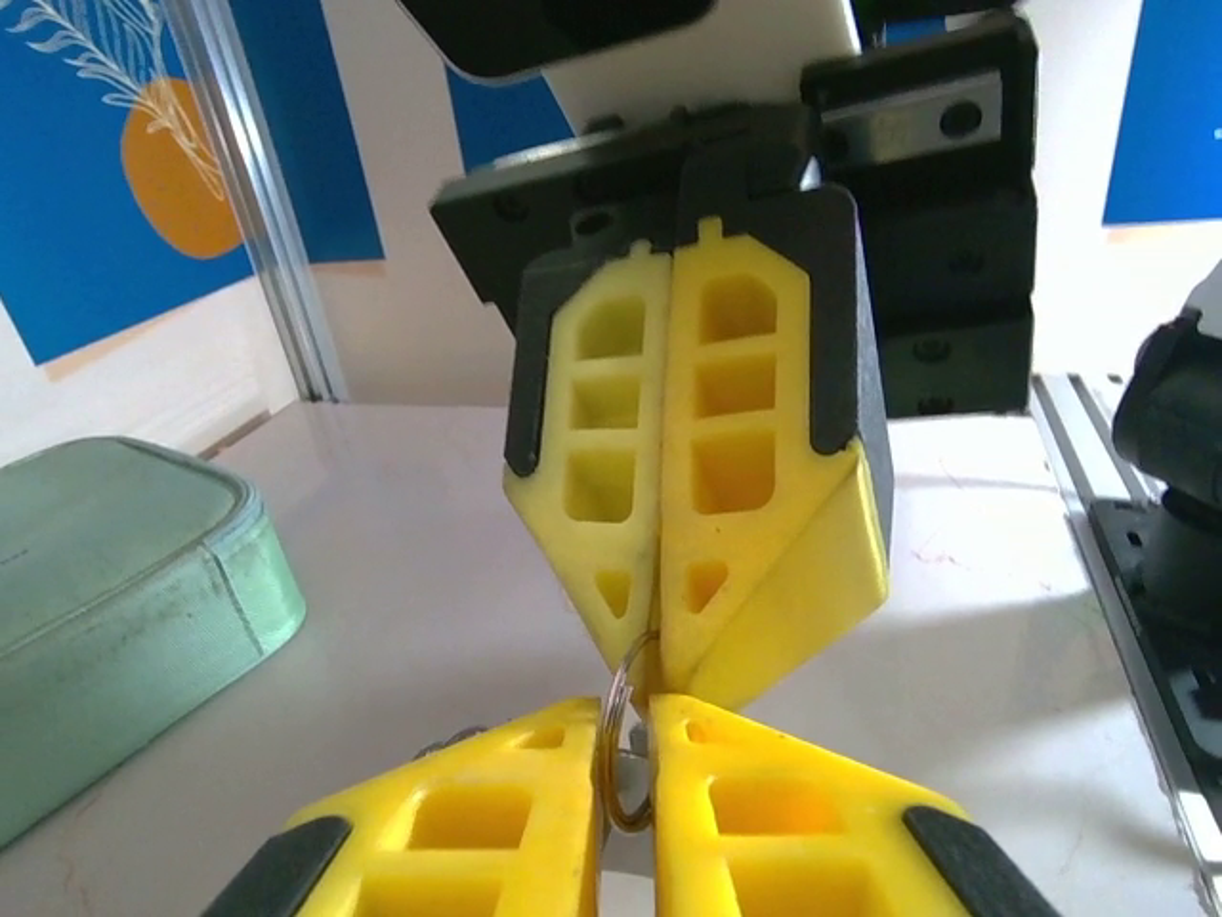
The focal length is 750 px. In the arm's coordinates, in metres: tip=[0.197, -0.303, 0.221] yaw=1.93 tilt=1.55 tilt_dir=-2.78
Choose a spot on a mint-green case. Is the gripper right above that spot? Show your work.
Mint-green case: pixel (149, 591)
Going straight down, the gripper lands at: (624, 737)
Offset right in the picture: about -0.256 m
Offset up in the picture: about 0.233 m
Picture right, in the arm's axes = (cos(yaw), sin(yaw)) = (cos(1.93), sin(1.93)) = (-0.352, 0.936)
Picture up, in the arm's axes = (-sin(yaw), cos(yaw)) = (-0.936, -0.352)
Move = offset right * picture right + offset up * picture up = -0.256 * (-0.352, 0.936) + 0.233 * (-0.936, -0.352) = (-0.128, -0.322) m
New position = tip + move = (0.197, -0.303) + (-0.128, -0.322) = (0.069, -0.625) m
Length of the move = sqrt((-0.128)^2 + (-0.322)^2) = 0.347 m
Lined up (within 0.02 m)? 0.347 >= 0.02, so no
